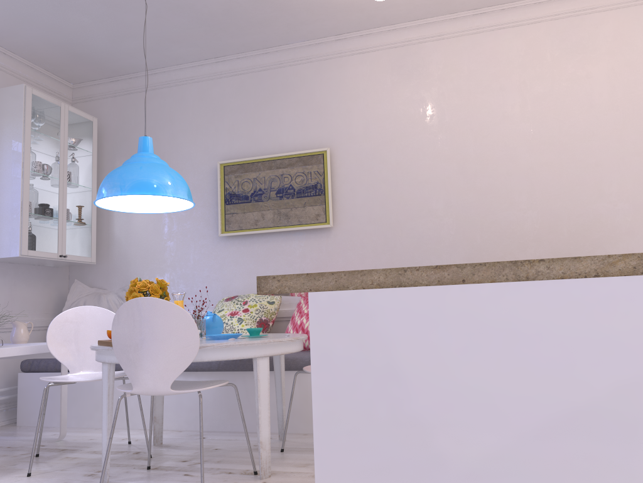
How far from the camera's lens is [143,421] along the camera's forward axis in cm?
306

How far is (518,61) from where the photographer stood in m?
4.08

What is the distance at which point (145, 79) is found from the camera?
500 cm

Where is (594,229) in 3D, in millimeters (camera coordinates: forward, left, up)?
(3809, -1866, 79)

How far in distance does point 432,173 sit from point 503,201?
553 millimetres

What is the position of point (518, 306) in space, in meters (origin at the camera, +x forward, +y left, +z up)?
(1.18, -0.42, -0.14)

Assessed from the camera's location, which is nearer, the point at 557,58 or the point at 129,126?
the point at 557,58

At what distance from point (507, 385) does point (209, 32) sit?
3.90 m

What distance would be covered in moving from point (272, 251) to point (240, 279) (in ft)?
1.19

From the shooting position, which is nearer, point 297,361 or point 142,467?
point 142,467

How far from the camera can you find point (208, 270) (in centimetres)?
464

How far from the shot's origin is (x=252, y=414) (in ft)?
11.8

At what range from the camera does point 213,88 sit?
15.8 feet

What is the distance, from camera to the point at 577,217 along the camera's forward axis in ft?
12.6

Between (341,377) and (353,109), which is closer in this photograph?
(341,377)

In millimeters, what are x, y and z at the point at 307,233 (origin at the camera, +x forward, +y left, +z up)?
(4416, 107, 67)

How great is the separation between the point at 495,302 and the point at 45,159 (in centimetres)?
412

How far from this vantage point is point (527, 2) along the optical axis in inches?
159

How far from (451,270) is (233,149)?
12.2 feet

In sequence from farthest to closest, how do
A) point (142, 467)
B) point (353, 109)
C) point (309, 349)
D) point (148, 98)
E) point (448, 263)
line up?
1. point (148, 98)
2. point (353, 109)
3. point (448, 263)
4. point (309, 349)
5. point (142, 467)

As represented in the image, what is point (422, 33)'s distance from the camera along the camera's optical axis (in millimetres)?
4304

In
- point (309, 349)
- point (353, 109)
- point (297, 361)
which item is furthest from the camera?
point (353, 109)

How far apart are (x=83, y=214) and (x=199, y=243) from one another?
1.02 metres
